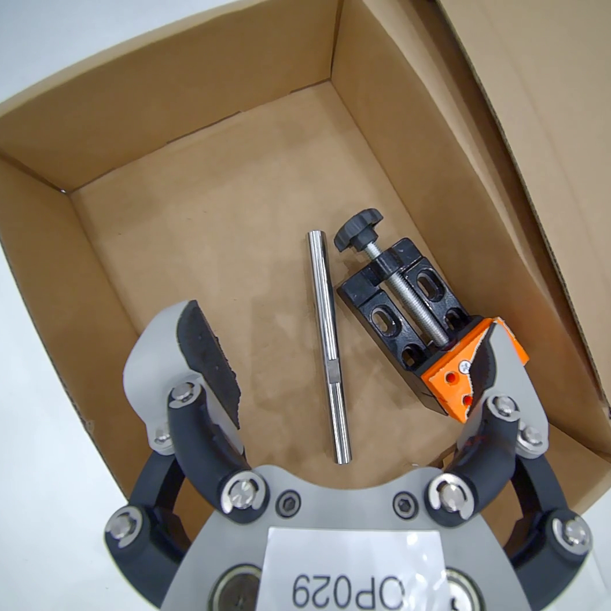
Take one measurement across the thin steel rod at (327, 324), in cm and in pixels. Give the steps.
Physical size ≈ 15.2 cm
Endpoints: (316, 230), (345, 464)
Size in pixels = √((345 − 316)² + (464 − 230)²) = 236 px
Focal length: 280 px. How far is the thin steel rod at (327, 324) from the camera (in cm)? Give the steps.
Depth = focal length × physical size ÷ size in pixels = 280 × 15.2 ÷ 236 = 18.0 cm
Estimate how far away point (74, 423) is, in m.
0.160
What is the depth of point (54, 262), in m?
0.133
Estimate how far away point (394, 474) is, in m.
0.188
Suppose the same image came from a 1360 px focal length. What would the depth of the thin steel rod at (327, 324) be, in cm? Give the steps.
Depth = focal length × physical size ÷ size in pixels = 1360 × 15.2 ÷ 236 = 87.6 cm
